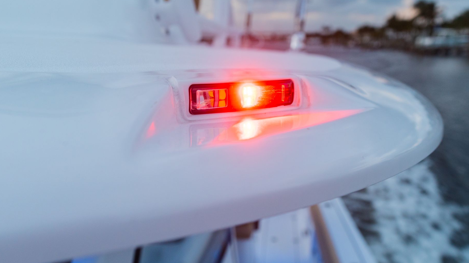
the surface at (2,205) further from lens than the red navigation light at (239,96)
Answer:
nope
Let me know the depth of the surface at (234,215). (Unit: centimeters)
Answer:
approx. 35.8 cm
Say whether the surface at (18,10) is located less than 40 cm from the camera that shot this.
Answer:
nope
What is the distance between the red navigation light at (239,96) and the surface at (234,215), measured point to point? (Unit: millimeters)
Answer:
approx. 135 mm
